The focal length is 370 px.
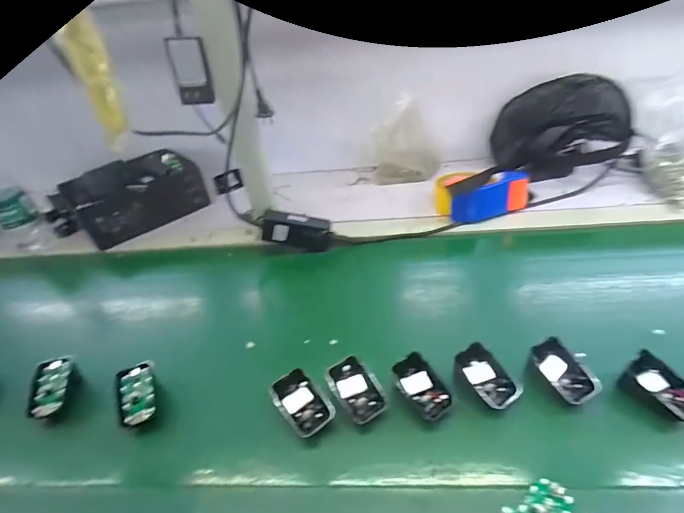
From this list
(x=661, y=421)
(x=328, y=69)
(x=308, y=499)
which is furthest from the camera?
(x=328, y=69)

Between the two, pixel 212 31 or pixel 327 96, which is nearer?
pixel 212 31

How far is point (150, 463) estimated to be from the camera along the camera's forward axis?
581 mm

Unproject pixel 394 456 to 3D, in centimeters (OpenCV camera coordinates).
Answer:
(5.8, 21.9, 40.4)

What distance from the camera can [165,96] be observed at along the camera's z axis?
88.6 cm

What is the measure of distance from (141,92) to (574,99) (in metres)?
0.916

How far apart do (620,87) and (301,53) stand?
0.577 metres

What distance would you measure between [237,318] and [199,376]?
123mm

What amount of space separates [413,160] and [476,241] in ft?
0.760

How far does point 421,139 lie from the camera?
803 millimetres

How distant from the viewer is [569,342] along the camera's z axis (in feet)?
1.567

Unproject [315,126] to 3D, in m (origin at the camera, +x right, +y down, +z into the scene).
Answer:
(-0.048, -0.234, 0.668)

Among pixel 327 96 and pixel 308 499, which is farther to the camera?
pixel 327 96

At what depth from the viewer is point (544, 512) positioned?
32.1 centimetres

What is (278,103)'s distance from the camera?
1.905ft

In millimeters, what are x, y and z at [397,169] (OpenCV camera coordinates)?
(126, -196, 838)

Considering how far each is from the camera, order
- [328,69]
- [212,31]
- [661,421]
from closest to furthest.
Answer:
[661,421]
[212,31]
[328,69]

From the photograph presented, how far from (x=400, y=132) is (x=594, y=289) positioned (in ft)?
1.509

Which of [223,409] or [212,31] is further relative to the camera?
[223,409]

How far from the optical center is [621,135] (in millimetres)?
696

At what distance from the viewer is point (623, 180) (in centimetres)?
72.6

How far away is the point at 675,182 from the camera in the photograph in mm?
663

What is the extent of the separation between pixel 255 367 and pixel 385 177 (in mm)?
497
